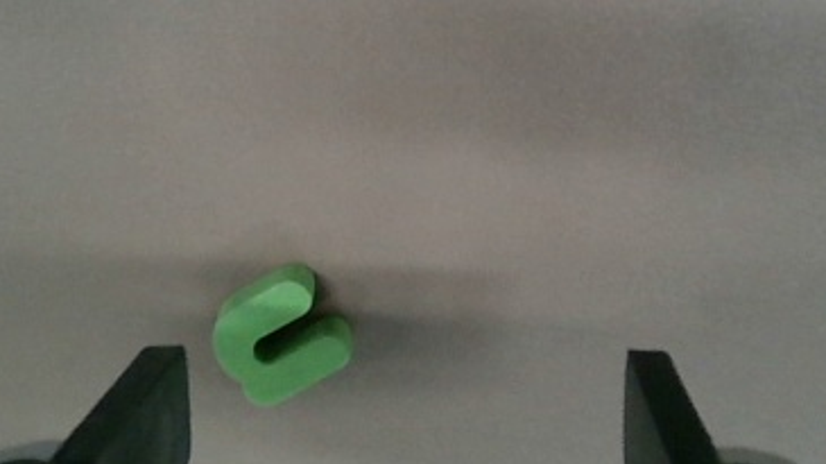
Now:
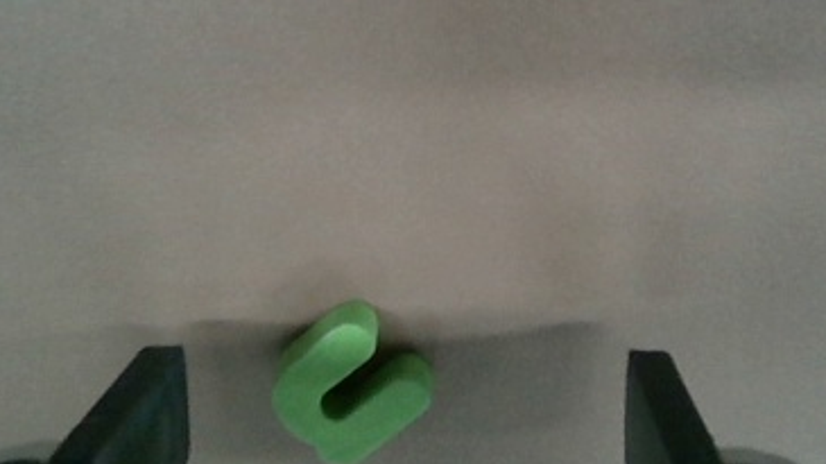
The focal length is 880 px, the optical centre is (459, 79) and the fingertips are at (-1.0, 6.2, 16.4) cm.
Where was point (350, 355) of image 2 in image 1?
[288, 308]
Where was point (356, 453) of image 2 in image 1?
[278, 394]
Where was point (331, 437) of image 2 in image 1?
[258, 377]
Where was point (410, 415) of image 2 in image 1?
[332, 367]
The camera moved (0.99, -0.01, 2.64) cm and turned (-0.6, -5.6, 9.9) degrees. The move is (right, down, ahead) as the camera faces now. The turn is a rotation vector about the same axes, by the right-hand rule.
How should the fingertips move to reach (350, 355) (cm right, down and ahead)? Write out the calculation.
Same point in image 1: (288, 308)
Lens distortion: small
Corrected for the turn = (288, 308) rotated by (0.6, 5.6, -9.9) degrees = (416, 314)
Shift in x = 416 - 350 = 66 px
Pixels from centre = 416 - 459 = -43 px
Depth = (focal length × move right - pixels from centre × move ahead) / shift = (880 × 0.99 - (-43) × 2.64) / 66 = (871.2 - (-113.52)) / 66 = 984.72 / 66 = 14.9 cm
Right of the camera = (x - centre x) × depth / focal length = (350 - 459) × 14.9 / 880 = -1.8 cm
Down from the camera = (y - centre y) × depth / focal length = (355 - 79) × 14.9 / 880 = 4.7 cm
From the fingertips = (right, down, depth) - fingertips = (-1.8, 4.7, 14.9) - (-1.0, 6.2, 16.4) = (-0.8, -1.5, -1.5) cm
Between the fingers? maybe
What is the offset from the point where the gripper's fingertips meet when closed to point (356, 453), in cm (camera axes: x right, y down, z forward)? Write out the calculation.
Same point in image 1: (278, 394)
Lens distortion: small
Corrected for the turn = (278, 394) rotated by (0.6, 5.6, -9.9) degrees = (421, 399)
Shift in x = 421 - 356 = 65 px
Pixels from centre = 421 - 459 = -38 px
Depth = (focal length × move right - pixels from centre × move ahead) / shift = (880 × 0.99 - (-38) × 2.64) / 65 = (871.2 - (-100.32)) / 65 = 971.52 / 65 = 14.9 cm
Right of the camera = (x - centre x) × depth / focal length = (356 - 459) × 14.9 / 880 = -1.7 cm
Down from the camera = (y - centre y) × depth / focal length = (453 - 79) × 14.9 / 880 = 6.3 cm
From the fingertips = (right, down, depth) - fingertips = (-1.7, 6.3, 14.9) - (-1.0, 6.2, 16.4) = (-0.7, 0.1, -1.5) cm
Between the fingers? yes
